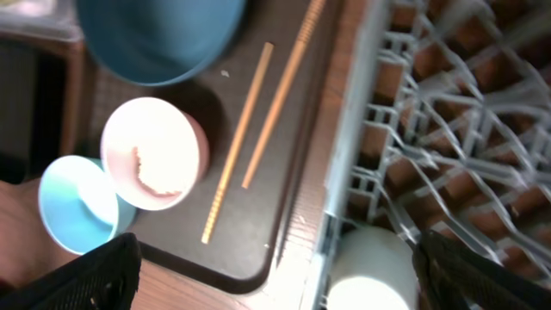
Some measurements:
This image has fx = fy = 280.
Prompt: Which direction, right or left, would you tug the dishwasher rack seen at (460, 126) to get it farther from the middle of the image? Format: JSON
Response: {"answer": "right"}

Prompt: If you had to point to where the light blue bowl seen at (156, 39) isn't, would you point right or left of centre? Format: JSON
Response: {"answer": "right"}

